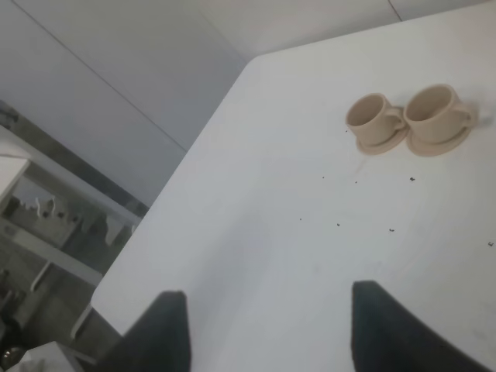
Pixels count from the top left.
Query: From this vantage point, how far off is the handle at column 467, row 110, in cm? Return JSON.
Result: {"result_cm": 48}
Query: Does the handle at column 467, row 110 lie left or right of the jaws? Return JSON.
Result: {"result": "right"}
